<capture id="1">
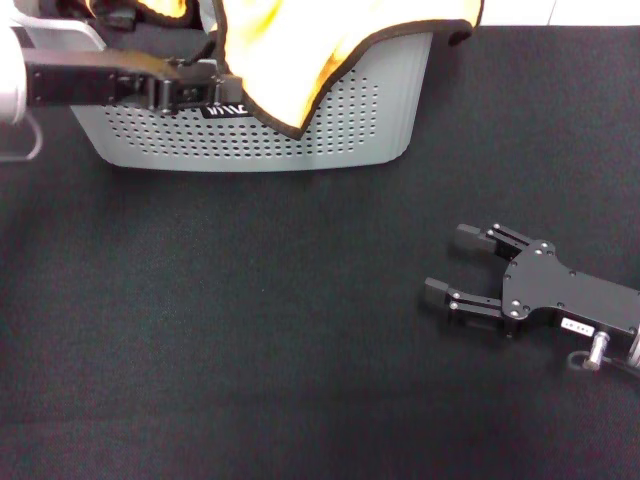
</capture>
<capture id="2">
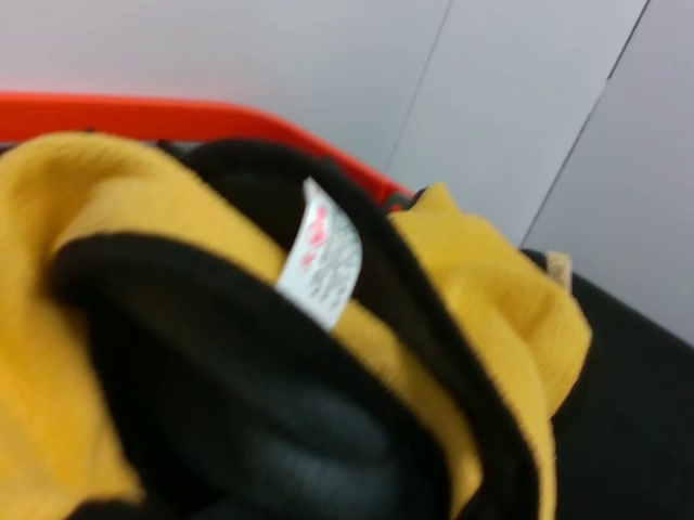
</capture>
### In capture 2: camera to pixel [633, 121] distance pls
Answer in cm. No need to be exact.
Approx. 79 centimeters

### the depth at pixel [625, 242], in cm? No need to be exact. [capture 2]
Approx. 83 centimeters

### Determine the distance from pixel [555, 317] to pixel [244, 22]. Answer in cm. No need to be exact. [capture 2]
Approx. 24 centimeters

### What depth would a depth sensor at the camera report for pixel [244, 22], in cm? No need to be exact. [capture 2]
Approx. 39 centimeters

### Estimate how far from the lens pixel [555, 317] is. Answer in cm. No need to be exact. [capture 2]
Approx. 29 centimeters

